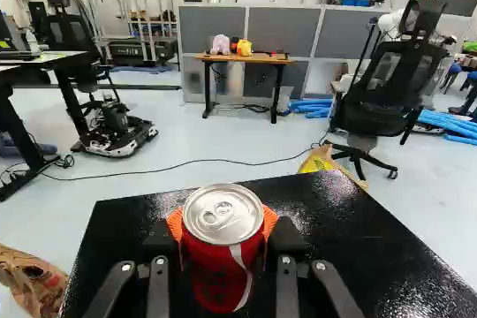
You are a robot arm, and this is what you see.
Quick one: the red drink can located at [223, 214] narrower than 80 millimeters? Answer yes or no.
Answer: Yes
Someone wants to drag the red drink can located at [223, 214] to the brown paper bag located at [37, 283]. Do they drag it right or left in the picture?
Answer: Left
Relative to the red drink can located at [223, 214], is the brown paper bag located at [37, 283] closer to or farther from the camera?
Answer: Farther
